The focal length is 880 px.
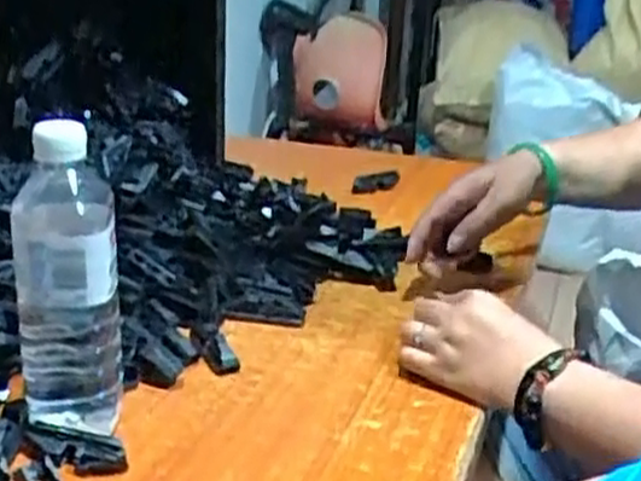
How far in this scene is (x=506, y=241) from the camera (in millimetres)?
995

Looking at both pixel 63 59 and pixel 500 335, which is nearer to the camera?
pixel 500 335

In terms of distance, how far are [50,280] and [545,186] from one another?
21.29 inches

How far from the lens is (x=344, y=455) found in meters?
0.59

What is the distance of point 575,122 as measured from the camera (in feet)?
9.08

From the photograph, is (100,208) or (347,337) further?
(347,337)

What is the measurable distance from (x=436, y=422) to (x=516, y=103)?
2285 millimetres

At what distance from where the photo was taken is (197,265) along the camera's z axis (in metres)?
0.83

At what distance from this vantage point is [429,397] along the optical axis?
0.67 m

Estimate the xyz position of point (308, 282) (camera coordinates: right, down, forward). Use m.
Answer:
(-0.012, 0.040, 0.853)

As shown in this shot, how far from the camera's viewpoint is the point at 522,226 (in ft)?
3.23

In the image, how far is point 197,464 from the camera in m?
0.57

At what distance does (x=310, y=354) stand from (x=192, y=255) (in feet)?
0.58

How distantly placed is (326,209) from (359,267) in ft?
0.44

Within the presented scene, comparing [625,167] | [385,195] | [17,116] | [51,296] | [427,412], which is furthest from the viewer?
[385,195]

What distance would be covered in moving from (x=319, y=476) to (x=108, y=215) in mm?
220

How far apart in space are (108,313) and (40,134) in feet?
0.40

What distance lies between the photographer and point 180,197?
0.95 meters

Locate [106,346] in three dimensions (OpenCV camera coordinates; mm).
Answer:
(-144, 71, 588)

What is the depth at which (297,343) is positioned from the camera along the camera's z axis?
29.72 inches

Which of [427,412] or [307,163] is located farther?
[307,163]

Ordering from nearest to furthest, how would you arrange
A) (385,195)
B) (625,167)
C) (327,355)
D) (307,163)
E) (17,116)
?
(327,355)
(625,167)
(17,116)
(385,195)
(307,163)

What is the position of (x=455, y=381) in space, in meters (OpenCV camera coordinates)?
(0.102, 0.106, 0.664)
